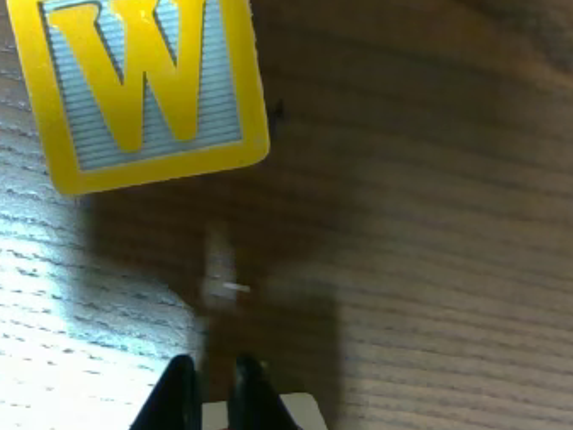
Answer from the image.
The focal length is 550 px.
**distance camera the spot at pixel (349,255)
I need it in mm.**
114 millimetres.

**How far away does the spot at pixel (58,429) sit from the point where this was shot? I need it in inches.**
4.4 inches.

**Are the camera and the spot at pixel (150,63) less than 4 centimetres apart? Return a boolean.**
False

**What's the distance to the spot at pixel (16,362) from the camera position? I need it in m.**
0.107 metres.

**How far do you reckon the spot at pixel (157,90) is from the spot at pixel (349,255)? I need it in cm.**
5.9 centimetres.

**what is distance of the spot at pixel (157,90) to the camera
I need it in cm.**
7.0 centimetres.

